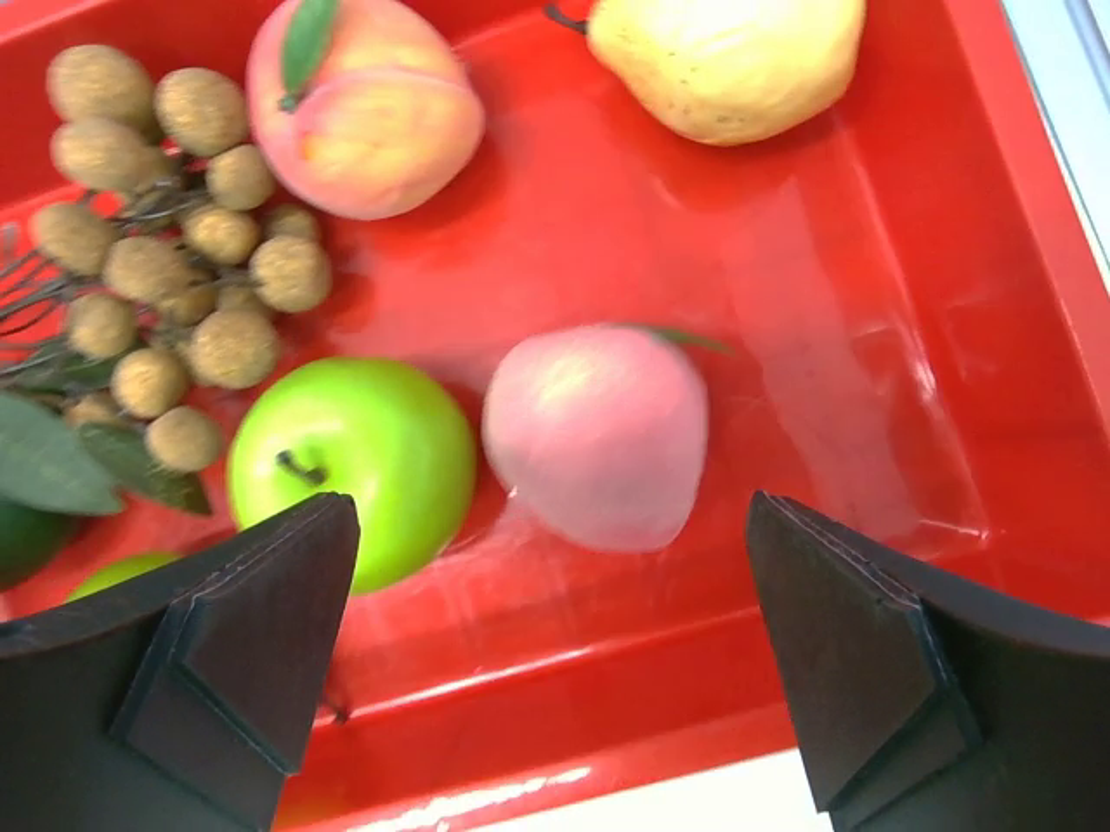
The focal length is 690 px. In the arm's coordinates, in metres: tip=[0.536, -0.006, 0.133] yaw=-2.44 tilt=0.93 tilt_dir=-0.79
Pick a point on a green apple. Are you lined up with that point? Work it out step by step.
Green apple: pixel (365, 429)
Spot straight below the gripper: (564, 485)
Offset right in the picture ~ -0.058 m
Offset up in the picture ~ 0.018 m
Picture right, in the arm's axes = (cos(yaw), sin(yaw)) = (cos(-2.44), sin(-2.44)) = (-0.764, -0.645)
Picture up, in the arm's axes = (-sin(yaw), cos(yaw)) = (0.645, -0.764)
Move = offset right * picture right + offset up * picture up = -0.058 * (-0.764, -0.645) + 0.018 * (0.645, -0.764) = (0.056, 0.024) m
Goal = tip + move = (0.536, -0.006) + (0.056, 0.024) = (0.592, 0.018) m
Distance to move = sqrt(0.056**2 + 0.024**2) = 0.061 m
Lined up (within 0.02 m)? 0.061 >= 0.02, so no
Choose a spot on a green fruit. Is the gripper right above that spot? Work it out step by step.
Green fruit: pixel (32, 536)
Spot straight below the gripper: (564, 485)
Offset right in the picture ~ -0.199 m
Offset up in the picture ~ -0.020 m
Picture right, in the arm's axes = (cos(yaw), sin(yaw)) = (cos(-2.44), sin(-2.44)) = (-0.764, -0.645)
Picture up, in the arm's axes = (-sin(yaw), cos(yaw)) = (0.645, -0.764)
Move = offset right * picture right + offset up * picture up = -0.199 * (-0.764, -0.645) + (-0.020) * (0.645, -0.764) = (0.139, 0.144) m
Goal = tip + move = (0.536, -0.006) + (0.139, 0.144) = (0.675, 0.138) m
Distance to move = sqrt(0.139**2 + 0.144**2) = 0.200 m
Lined up (within 0.02 m)? 0.200 >= 0.02, so no
